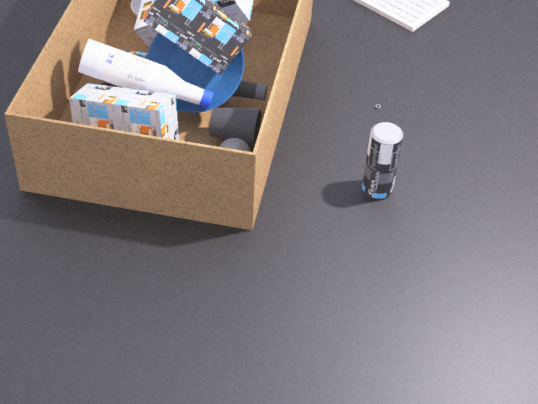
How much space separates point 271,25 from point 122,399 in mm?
912

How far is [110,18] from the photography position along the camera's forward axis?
6.367 ft

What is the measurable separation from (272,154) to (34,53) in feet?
1.773

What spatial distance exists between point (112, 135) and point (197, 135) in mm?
269

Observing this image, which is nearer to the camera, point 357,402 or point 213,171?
point 357,402

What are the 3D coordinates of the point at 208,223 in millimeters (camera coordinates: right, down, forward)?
(-99, 35, 1583)

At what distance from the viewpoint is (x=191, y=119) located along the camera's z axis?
1753mm

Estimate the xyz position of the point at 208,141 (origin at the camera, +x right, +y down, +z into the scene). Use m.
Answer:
(-0.108, -0.108, 1.715)

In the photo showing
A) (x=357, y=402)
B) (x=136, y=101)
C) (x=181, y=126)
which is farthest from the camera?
(x=181, y=126)

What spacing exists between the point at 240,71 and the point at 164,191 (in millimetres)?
284

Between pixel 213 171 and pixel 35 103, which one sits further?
pixel 35 103

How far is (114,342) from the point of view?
1411 mm

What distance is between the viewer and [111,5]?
1.932 metres

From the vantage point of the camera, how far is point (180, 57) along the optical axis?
172.4 centimetres

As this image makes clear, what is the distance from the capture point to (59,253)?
1.525m

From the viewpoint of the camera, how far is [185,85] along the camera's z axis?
166.3 centimetres

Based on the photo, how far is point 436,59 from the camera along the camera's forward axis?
1913 mm
